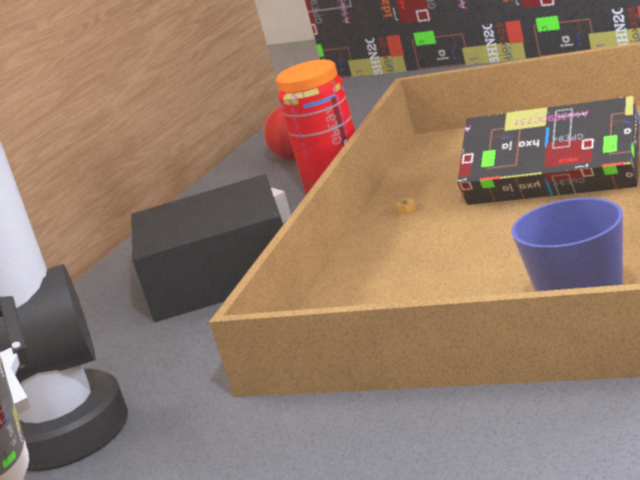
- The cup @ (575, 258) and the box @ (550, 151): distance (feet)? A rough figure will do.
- Roughly 1 foot.
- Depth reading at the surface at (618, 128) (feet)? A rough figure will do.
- The surface at (618, 128) sits about 4 feet away.
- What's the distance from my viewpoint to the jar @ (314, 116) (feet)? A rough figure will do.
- Approximately 5 feet.
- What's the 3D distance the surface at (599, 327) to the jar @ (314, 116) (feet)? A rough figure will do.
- Around 2 feet.
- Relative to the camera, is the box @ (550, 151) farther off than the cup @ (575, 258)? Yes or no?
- yes
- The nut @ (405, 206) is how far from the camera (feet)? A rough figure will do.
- That's 4 feet.
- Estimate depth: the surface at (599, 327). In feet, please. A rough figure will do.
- About 3 feet from the camera.
